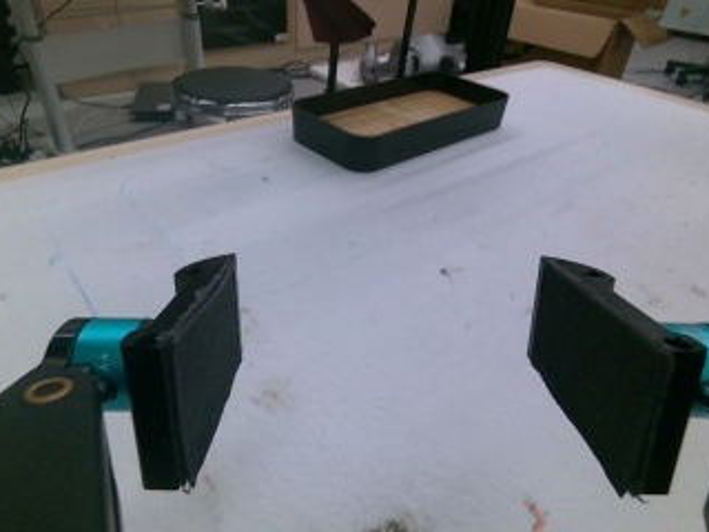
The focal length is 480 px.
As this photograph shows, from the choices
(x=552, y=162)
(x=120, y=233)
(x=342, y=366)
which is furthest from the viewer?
(x=552, y=162)

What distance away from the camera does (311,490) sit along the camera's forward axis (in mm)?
170

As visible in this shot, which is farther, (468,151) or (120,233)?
(468,151)

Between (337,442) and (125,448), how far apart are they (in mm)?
80

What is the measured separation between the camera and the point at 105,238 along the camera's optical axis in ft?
0.924

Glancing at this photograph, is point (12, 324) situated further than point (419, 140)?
No

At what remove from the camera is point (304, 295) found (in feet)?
0.832

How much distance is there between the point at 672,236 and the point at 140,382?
0.360 m

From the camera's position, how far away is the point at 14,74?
86.26 inches

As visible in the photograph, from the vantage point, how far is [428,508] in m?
0.168

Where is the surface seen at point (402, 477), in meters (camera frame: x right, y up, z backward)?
(0.017, -0.078, -0.176)

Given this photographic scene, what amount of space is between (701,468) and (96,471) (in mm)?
221

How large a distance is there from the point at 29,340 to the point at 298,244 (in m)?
0.145

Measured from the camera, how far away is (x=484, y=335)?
23.9cm

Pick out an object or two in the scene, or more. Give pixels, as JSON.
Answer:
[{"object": "tray", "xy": [402, 118]}]

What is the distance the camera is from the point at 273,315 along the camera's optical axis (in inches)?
9.43

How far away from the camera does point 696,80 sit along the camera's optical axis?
3182mm

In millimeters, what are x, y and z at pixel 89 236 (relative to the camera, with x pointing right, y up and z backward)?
(-159, 18, -282)
